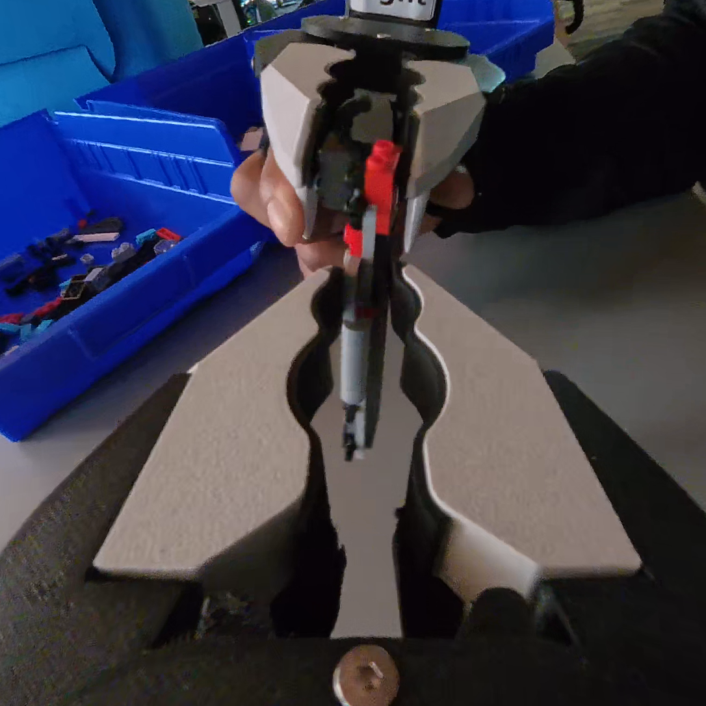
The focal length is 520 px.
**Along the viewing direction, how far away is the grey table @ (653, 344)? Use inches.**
About 9.7 inches.

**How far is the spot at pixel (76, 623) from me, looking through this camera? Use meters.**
About 0.061 meters.

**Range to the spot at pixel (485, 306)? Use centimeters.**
About 29.6 centimeters.

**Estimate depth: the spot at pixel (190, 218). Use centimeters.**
About 41.3 centimeters.

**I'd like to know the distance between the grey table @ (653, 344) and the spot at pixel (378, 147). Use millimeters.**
About 191 millimeters.

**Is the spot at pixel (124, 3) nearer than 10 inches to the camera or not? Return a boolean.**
False

